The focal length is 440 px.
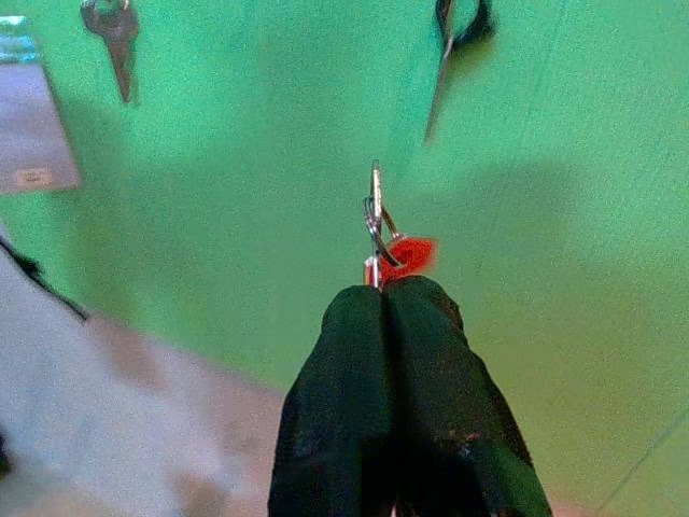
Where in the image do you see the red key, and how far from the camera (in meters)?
(409, 256), 0.112 meters

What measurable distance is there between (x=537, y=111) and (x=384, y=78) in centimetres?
6.5

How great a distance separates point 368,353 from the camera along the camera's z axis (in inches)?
2.71

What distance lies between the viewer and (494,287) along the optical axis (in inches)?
8.70

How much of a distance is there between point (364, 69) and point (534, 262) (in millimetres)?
119

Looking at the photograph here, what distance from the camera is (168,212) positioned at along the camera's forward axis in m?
0.284

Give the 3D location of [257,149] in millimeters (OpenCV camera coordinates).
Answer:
(-46, -56, 233)

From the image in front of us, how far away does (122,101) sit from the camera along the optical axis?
0.252 meters

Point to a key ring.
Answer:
[374,215]

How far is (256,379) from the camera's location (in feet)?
1.127

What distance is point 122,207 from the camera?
30.0cm

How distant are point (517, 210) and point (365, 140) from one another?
0.077 m

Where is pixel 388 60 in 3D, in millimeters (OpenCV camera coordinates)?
(19, -82, 186)

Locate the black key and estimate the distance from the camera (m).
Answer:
(457, 33), 0.168 m

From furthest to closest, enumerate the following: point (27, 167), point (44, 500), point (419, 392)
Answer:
point (44, 500) → point (27, 167) → point (419, 392)

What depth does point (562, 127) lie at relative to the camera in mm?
175

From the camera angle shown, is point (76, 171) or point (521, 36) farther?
point (76, 171)

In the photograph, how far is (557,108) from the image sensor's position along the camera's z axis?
0.173m

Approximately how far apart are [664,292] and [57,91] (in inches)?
13.73

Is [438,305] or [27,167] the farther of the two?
[27,167]
